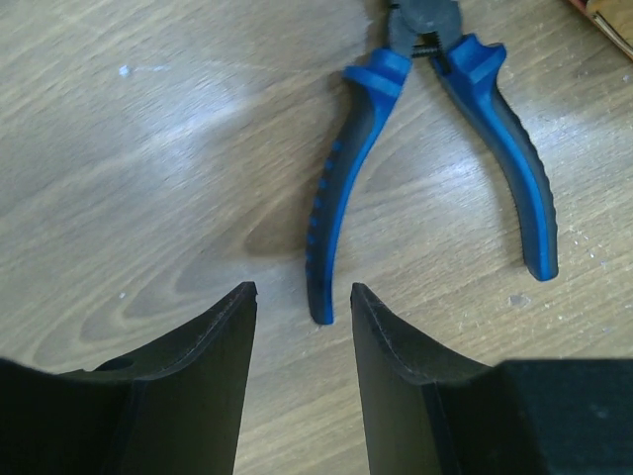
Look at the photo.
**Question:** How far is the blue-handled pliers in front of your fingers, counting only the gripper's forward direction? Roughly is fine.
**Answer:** Along where the gripper points, the separation between its tips and the blue-handled pliers is 6 cm.

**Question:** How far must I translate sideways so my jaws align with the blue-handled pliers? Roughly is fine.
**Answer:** The lateral shift required before the jaws line up with the blue-handled pliers is 4 cm right.

